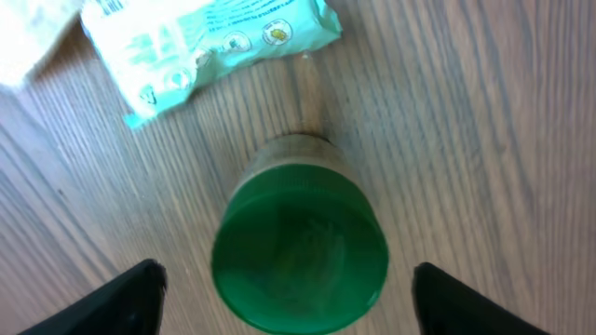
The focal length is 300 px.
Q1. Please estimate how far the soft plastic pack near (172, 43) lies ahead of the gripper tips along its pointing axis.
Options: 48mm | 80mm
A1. 80mm

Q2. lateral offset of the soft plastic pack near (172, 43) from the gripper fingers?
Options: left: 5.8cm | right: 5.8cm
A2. left: 5.8cm

